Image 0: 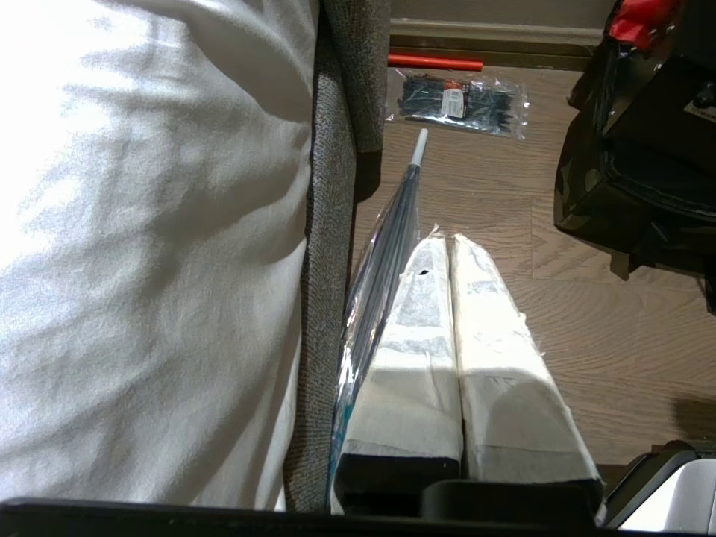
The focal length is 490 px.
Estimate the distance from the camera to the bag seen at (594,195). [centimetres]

59

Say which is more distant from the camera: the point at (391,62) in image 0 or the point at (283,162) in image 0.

point at (391,62) in image 0

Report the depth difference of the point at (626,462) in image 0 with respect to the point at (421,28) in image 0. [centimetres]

-16

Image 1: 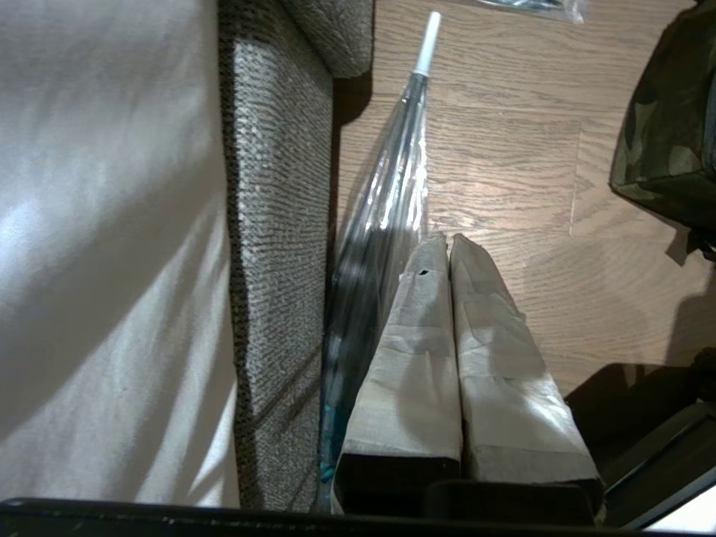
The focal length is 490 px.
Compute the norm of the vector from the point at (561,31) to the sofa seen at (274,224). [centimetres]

43

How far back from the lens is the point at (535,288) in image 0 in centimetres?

69

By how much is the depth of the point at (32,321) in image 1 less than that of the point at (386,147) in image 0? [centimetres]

66

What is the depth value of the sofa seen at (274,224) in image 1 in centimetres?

28

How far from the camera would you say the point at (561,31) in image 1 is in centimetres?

51

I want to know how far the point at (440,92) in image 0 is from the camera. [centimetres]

79

